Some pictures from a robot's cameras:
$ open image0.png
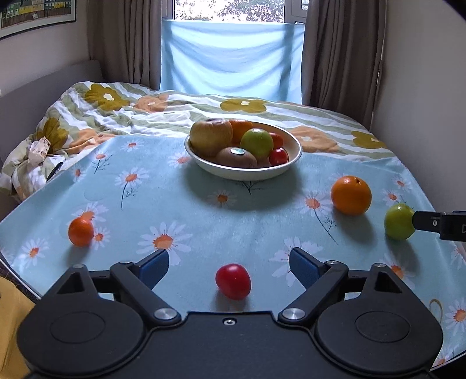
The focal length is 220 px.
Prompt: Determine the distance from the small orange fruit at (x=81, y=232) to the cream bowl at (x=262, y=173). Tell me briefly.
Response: approx 24.9 centimetres

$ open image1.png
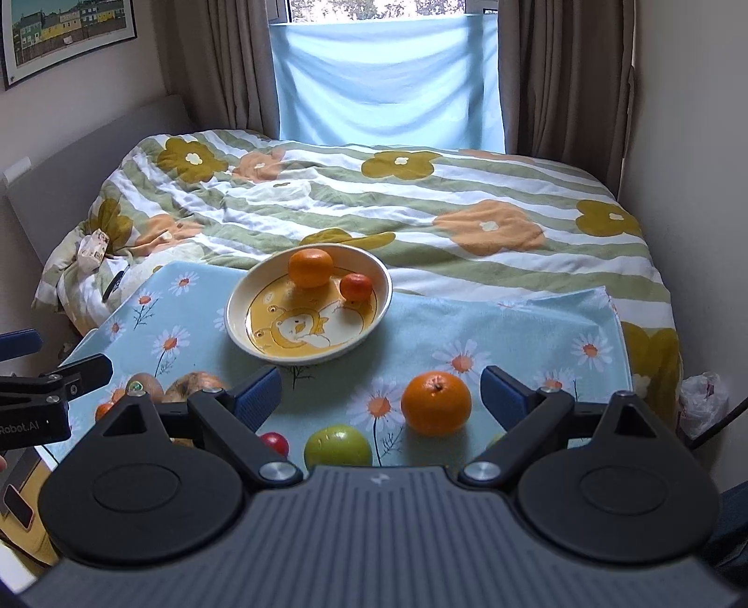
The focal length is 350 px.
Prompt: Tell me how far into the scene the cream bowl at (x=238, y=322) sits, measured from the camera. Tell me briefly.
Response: About 39.4 centimetres from the camera.

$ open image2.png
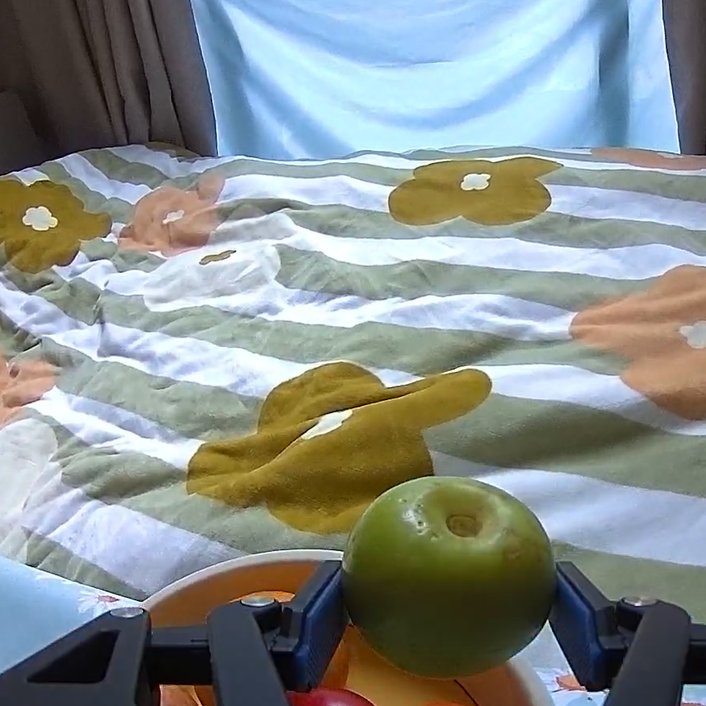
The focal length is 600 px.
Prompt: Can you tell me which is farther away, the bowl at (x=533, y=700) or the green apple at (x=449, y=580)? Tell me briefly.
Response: the bowl

